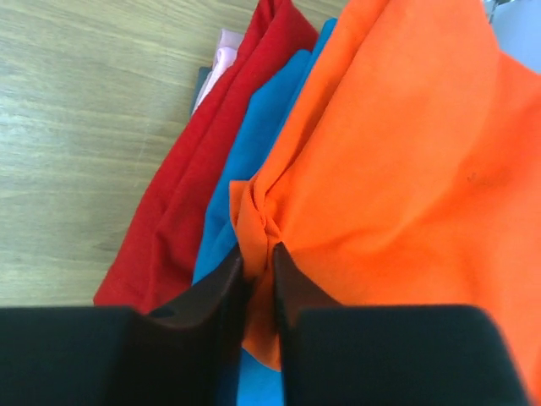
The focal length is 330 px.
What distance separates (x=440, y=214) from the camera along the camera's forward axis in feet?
0.584

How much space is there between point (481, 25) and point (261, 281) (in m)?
0.166

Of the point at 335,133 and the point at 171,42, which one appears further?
the point at 171,42

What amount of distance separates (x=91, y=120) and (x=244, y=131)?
0.385ft

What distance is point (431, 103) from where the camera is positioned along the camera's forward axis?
16.6cm

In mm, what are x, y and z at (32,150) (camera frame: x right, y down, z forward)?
(-149, -33, 203)

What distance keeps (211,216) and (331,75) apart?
8.6cm

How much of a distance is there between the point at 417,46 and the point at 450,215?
88 mm

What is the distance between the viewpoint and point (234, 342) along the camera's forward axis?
93mm

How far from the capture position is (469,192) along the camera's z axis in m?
0.181

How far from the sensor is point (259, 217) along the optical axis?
0.130 m

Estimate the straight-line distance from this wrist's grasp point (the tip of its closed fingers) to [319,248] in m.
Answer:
0.029

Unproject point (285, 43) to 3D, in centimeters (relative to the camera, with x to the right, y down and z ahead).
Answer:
(0.6, -7.9, 16.2)

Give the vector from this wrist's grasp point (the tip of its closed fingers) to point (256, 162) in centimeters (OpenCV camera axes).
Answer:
(-0.2, -4.0, 1.0)

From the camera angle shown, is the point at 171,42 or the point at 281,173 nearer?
the point at 281,173

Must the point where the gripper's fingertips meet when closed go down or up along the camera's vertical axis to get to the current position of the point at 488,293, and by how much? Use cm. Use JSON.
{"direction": "down", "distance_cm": 2.8}

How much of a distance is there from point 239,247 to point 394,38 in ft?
0.379

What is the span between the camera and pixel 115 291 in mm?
179

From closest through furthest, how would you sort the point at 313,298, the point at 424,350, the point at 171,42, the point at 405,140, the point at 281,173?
the point at 424,350 → the point at 313,298 → the point at 281,173 → the point at 405,140 → the point at 171,42

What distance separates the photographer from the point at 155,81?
220 millimetres

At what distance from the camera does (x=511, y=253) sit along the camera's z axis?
0.177m

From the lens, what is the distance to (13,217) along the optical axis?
20.7 centimetres

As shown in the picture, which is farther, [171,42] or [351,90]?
[171,42]

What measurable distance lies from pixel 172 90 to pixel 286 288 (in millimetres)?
183

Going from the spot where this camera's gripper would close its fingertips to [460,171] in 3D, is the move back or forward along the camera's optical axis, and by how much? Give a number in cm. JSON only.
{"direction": "forward", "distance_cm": 3.2}

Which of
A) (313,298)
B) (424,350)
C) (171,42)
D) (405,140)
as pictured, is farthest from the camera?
(171,42)

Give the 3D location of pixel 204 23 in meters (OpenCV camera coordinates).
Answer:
(-0.046, -0.123, 0.224)
